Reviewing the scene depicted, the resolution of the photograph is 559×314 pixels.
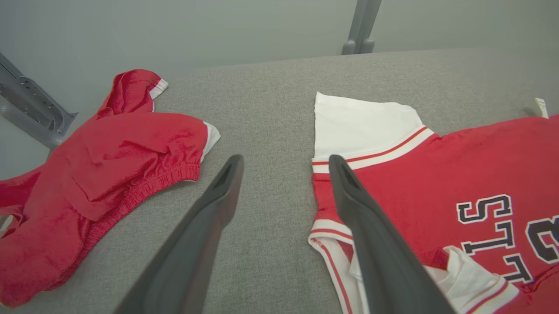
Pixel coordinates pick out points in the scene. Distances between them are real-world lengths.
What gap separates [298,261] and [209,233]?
0.502ft

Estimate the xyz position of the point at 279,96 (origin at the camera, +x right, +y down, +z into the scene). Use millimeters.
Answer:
(0, -80, 320)

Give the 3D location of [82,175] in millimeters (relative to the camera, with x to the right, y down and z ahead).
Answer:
(-211, 27, 220)

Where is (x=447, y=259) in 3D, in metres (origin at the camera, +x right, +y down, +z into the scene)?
(0.155, 0.102, 0.189)

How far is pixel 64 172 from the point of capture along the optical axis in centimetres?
22.9

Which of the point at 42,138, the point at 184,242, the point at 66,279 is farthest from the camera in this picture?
the point at 42,138

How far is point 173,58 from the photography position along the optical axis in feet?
2.04

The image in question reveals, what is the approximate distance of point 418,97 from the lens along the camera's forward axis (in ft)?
1.05

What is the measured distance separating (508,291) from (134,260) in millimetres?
333

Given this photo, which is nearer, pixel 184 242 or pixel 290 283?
pixel 184 242

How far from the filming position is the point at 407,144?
0.842ft

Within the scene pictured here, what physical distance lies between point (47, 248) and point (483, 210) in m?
0.42

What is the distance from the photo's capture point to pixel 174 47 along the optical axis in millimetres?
596

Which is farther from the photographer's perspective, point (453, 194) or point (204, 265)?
point (453, 194)

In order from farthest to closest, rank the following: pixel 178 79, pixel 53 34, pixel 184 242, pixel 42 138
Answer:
pixel 42 138
pixel 53 34
pixel 178 79
pixel 184 242

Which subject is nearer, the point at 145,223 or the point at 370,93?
the point at 145,223

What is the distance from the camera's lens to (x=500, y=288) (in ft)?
0.54

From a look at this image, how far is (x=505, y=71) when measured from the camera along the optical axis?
1.226ft

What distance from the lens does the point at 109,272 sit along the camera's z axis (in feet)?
0.63

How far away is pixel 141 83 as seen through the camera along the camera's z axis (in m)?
0.31

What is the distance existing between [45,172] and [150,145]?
0.485ft

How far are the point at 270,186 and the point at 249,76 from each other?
0.698 feet

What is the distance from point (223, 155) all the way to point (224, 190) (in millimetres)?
182
